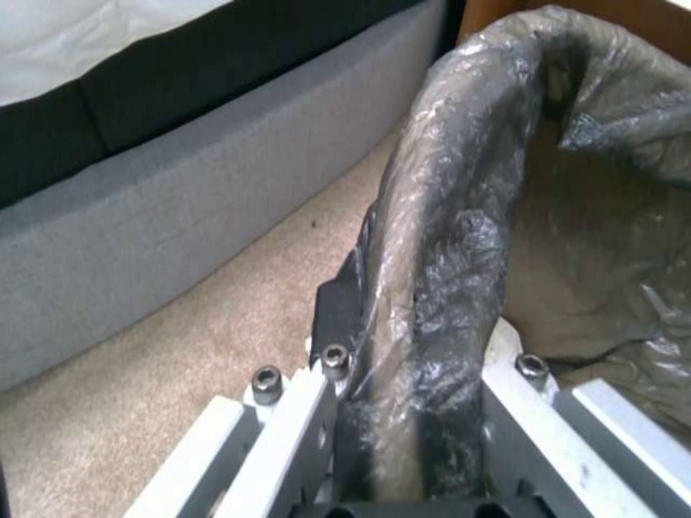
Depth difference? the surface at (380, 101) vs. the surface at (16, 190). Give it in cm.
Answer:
Behind the surface at (16, 190), at a greater camera distance, sits the surface at (380, 101), by 30.8 cm.
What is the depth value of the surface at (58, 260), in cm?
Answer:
In this image, the depth of the surface at (58, 260) is roughly 36.4 cm.
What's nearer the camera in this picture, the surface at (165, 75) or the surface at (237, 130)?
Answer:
Comparing how far the surface at (165, 75) and the surface at (237, 130) are from the camera, the nearer is the surface at (165, 75).
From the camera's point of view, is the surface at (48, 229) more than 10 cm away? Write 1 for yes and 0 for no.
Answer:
1
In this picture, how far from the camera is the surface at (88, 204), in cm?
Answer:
The surface at (88, 204) sits 35.9 cm from the camera.
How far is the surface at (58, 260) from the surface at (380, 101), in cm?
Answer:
The estimated distance from the surface at (380, 101) to the surface at (58, 260) is 50.8 cm.
